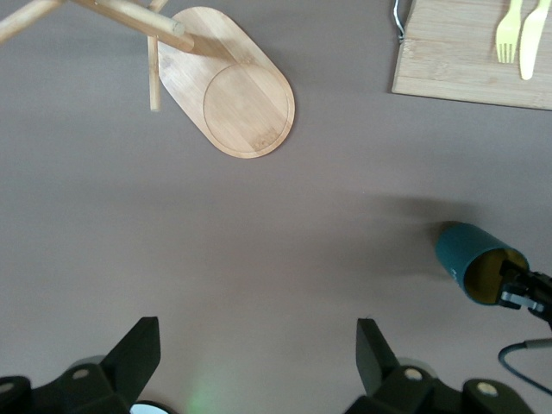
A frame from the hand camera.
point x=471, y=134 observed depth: 18.2 in.
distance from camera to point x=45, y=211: 21.5 in.
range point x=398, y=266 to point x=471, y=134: 8.7 in.
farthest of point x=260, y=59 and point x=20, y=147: Point x=20, y=147.
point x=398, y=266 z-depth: 20.9 in.
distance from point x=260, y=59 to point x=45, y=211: 16.8 in.
